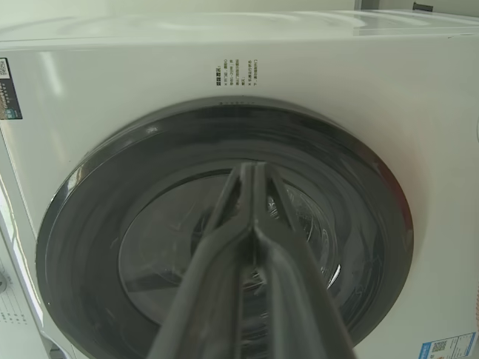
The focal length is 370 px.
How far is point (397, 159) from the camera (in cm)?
47.7
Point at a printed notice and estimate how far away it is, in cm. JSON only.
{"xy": [235, 70], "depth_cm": 40.4}
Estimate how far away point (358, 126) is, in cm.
45.0
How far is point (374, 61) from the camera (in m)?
0.42
